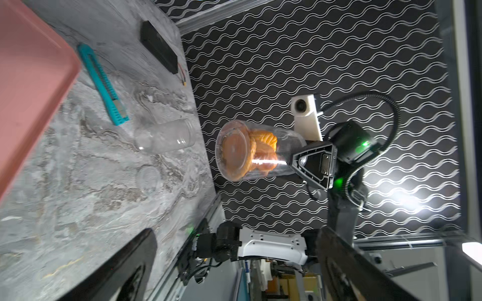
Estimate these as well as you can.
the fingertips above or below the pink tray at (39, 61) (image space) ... below
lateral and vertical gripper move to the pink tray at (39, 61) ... left: 27.9 cm, then up: 7.7 cm
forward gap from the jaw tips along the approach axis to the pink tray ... 19.8 cm
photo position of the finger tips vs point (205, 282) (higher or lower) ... higher
